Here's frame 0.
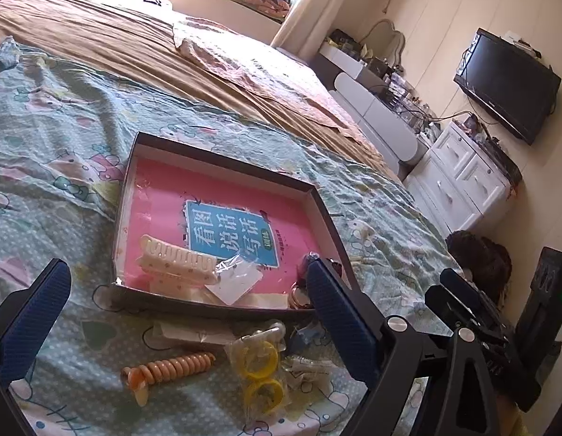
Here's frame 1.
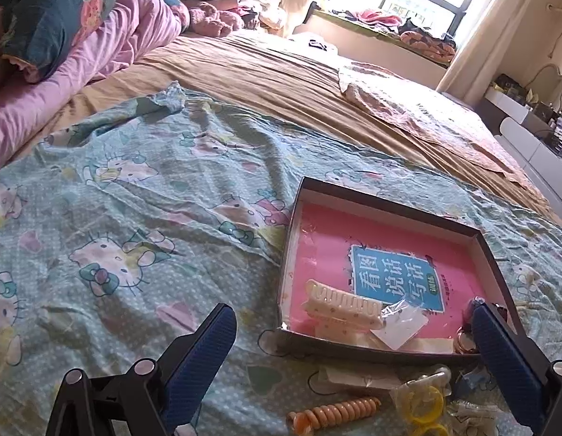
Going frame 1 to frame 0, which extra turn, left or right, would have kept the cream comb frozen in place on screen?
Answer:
left
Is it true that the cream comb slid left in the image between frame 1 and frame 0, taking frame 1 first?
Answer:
yes
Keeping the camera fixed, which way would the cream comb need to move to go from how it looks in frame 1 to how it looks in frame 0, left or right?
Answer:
left
